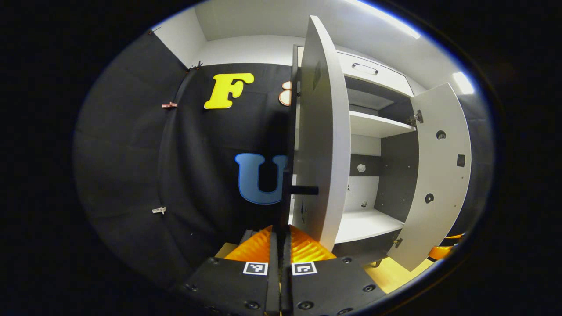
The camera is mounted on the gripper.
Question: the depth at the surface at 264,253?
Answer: approximately 7.8 centimetres

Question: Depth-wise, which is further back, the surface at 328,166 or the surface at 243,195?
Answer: the surface at 243,195

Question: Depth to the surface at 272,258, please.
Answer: approximately 7.2 centimetres

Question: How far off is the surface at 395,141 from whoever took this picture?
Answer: approximately 47.5 centimetres

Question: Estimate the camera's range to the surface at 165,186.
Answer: approximately 55.7 centimetres

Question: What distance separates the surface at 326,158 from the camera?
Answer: approximately 10.6 centimetres

